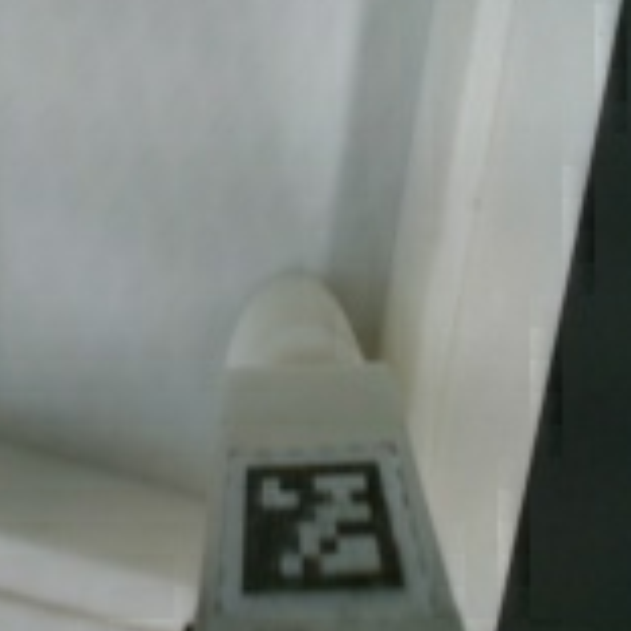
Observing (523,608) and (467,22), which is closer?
(467,22)

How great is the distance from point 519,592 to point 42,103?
5.32 inches

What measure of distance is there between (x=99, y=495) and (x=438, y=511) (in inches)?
2.90

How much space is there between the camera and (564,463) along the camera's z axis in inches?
6.59

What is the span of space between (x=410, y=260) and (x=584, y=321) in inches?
2.08

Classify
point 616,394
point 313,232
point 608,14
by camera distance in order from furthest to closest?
1. point 616,394
2. point 313,232
3. point 608,14

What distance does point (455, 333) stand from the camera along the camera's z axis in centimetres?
12.8

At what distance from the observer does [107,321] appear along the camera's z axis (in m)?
0.142

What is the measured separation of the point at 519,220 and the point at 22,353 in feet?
0.351

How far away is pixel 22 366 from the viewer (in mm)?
141

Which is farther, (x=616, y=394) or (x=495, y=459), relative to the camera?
(x=616, y=394)

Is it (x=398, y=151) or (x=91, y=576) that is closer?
(x=91, y=576)

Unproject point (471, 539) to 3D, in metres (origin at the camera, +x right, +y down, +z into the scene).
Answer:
(0.032, 0.026, 0.135)

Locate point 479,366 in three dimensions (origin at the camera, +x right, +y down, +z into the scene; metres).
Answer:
(0.033, 0.006, 0.129)

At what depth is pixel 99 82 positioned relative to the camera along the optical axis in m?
0.135

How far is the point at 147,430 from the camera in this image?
147 millimetres

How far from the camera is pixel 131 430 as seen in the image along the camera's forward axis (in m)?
0.146

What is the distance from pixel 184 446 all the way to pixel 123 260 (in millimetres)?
28

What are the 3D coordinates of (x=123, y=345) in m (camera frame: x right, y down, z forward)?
(-0.044, 0.004, 0.144)

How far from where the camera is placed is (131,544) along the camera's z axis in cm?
13.1

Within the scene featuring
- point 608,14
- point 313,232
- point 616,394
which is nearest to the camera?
point 608,14

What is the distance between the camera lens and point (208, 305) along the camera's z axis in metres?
0.145
